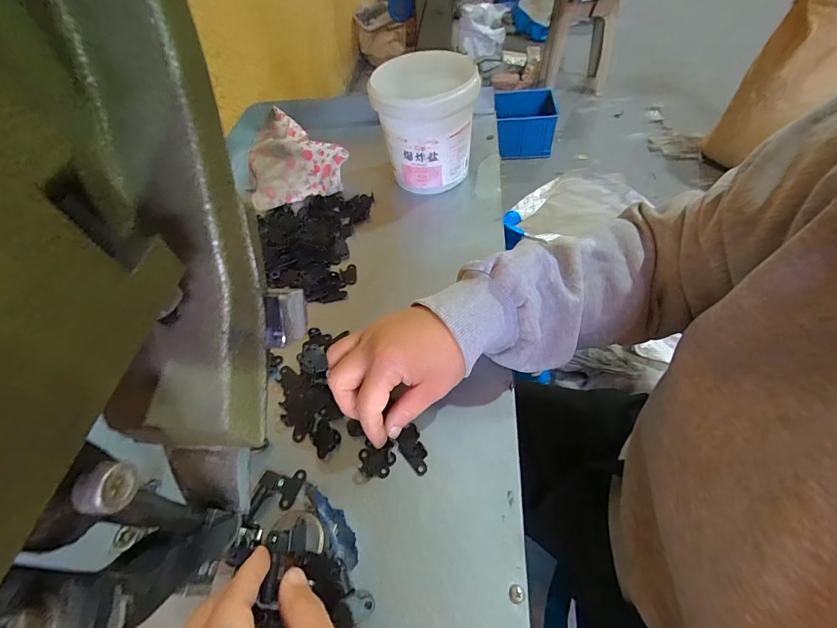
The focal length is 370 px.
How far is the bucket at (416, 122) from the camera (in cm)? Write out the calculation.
Opposite edges: (424, 50), (424, 195)
True span ≈ 18.2 cm
Span in pixels = 195 − 50 = 145 px
Depth = focal length × true span ÷ span in pixels = 370 × 18.2 ÷ 145 = 46.4 cm
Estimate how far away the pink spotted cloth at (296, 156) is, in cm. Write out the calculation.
Opposite edges: (273, 106), (273, 209)
True span ≈ 14.4 cm
Span in pixels = 209 − 106 = 103 px
Depth = focal length × true span ÷ span in pixels = 370 × 14.4 ÷ 103 = 51.7 cm
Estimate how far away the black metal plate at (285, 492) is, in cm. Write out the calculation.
Opposite edges: (258, 481), (306, 481)
True span ≈ 3.7 cm
Span in pixels = 306 − 258 = 48 px
Depth = focal length × true span ÷ span in pixels = 370 × 3.7 ÷ 48 = 28.5 cm
